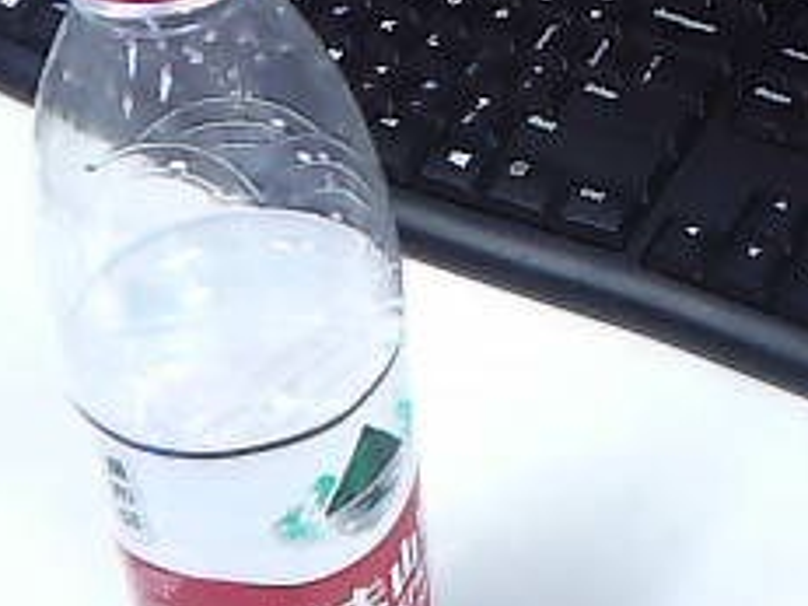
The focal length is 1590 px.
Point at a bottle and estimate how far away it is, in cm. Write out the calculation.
Location: (211, 194)
Edge pixels: (58, 307), (401, 264)
Span in the image = √((401 − 58)² + (307 − 264)²) = 346 px
Actual span ≈ 5.9 cm
Depth = focal length × actual span ÷ span in the image = 1590 × 5.9 ÷ 346 = 27.1 cm
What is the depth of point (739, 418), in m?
0.429
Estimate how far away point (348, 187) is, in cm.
26.4
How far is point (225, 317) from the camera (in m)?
0.258
